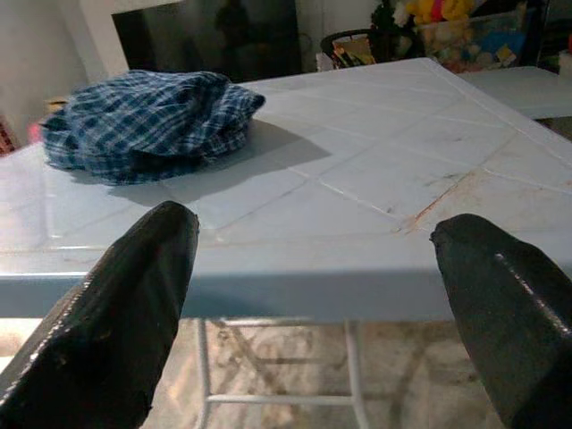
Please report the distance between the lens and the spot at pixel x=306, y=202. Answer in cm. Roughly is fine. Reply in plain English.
The spot at pixel x=306, y=202 has a depth from the camera of 28 cm.

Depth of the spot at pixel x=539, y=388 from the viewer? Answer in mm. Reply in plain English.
The spot at pixel x=539, y=388 has a depth from the camera of 64 mm.

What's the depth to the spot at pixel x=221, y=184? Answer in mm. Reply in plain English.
The distance between the lens and the spot at pixel x=221, y=184 is 339 mm.

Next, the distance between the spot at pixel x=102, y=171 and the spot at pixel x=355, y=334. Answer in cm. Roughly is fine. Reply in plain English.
distance from the spot at pixel x=102, y=171 to the spot at pixel x=355, y=334 is roughly 58 cm

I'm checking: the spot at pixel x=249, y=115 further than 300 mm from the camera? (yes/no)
yes

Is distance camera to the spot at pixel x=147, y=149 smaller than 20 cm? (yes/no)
no

